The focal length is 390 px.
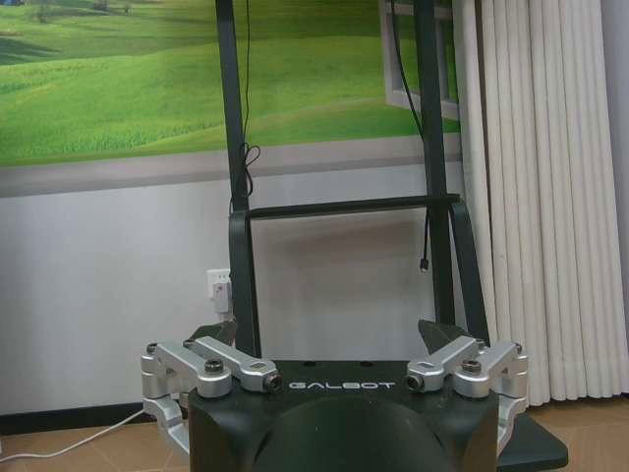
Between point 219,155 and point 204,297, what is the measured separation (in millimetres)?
405

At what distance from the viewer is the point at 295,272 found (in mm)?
1105

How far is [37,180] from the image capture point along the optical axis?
106.8 cm

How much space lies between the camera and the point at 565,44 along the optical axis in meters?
0.968

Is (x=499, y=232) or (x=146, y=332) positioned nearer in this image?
(x=499, y=232)

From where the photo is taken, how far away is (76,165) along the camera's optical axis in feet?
3.514

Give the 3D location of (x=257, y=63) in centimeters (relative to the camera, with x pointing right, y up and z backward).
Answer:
(-14.2, 49.1, -107.6)

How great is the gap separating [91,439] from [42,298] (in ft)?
1.352

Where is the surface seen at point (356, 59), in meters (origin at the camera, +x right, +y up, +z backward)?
(0.135, 0.506, -1.085)

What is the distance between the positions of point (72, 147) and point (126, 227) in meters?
0.267

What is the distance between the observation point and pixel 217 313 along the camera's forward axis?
109.8cm

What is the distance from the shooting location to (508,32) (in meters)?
0.969

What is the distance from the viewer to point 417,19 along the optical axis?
3.263ft

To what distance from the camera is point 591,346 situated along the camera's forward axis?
98.6cm

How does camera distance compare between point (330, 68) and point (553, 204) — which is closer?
point (553, 204)

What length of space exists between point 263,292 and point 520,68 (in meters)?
0.903

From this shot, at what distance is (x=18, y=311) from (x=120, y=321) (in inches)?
11.27

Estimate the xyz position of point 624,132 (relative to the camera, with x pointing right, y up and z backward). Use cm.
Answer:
(80.9, 27.1, -97.5)

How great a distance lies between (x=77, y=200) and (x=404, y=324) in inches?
39.35

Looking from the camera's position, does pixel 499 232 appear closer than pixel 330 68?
Yes

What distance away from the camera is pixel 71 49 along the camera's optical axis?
3.472 ft
